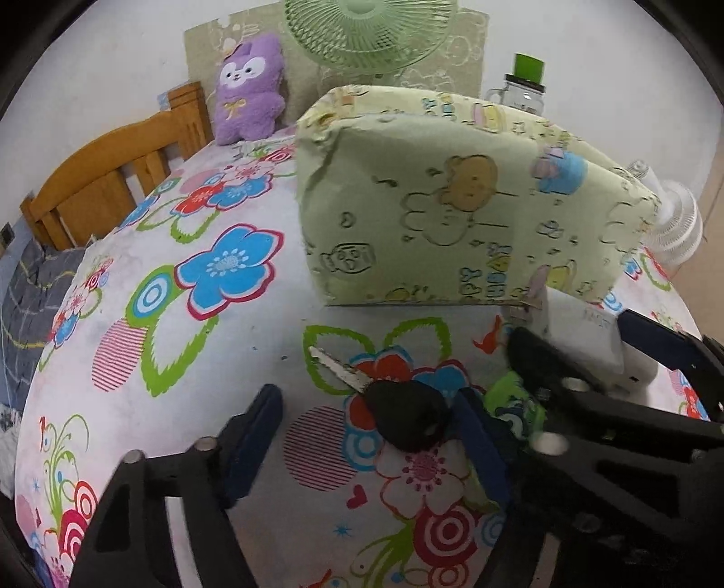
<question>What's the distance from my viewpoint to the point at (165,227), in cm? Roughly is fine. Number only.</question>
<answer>22</answer>
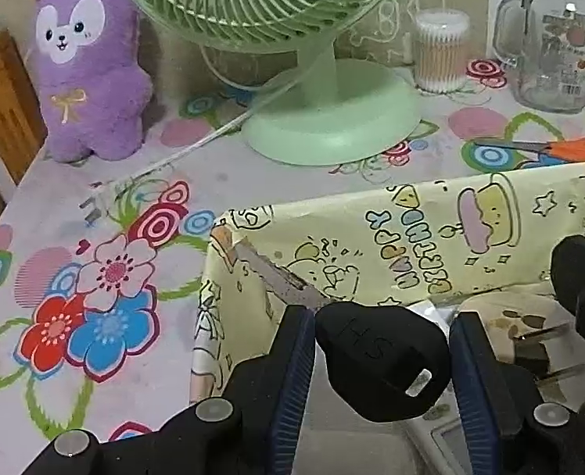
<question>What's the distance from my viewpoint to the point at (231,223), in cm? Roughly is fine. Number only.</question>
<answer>22</answer>
